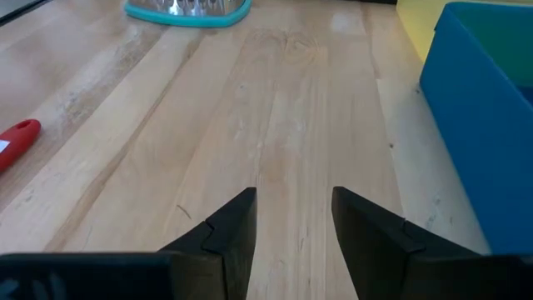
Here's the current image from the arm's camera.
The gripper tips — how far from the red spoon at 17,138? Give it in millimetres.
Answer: 191 mm
